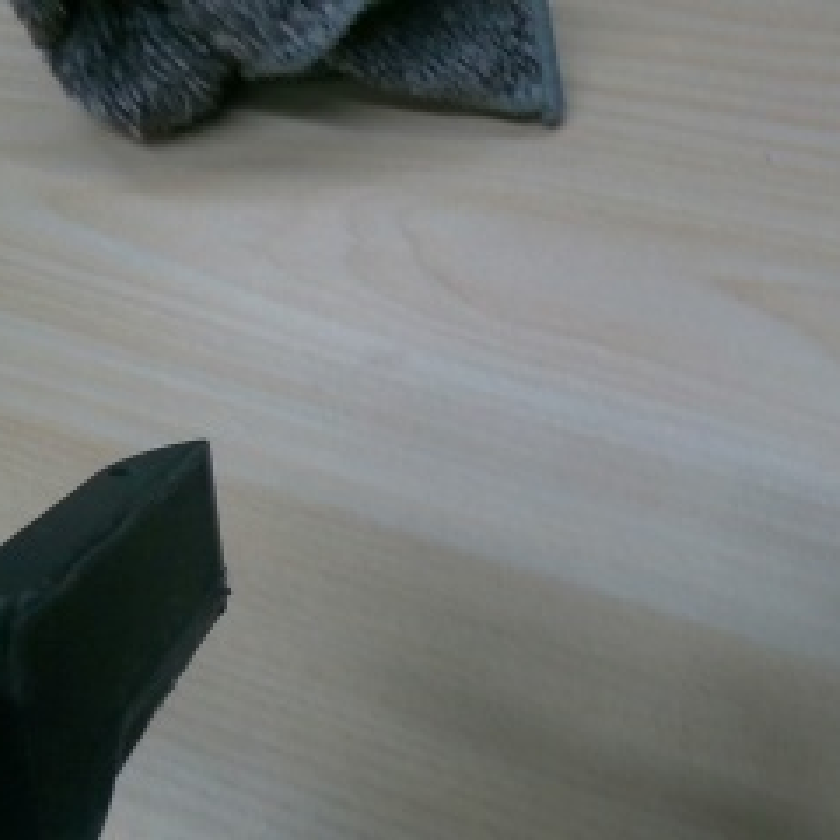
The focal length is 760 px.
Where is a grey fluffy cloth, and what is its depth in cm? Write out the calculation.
Location: (148, 57)
Edges: (54, 68), (558, 68)
Size in the image = 558 - 54 = 504 px
Actual size ≈ 11.8 cm
Depth = focal length × actual size / size in the image = 760 × 11.8 / 504 = 17.8 cm
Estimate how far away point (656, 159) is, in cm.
17.6
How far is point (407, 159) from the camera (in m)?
0.181
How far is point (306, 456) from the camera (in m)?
0.147
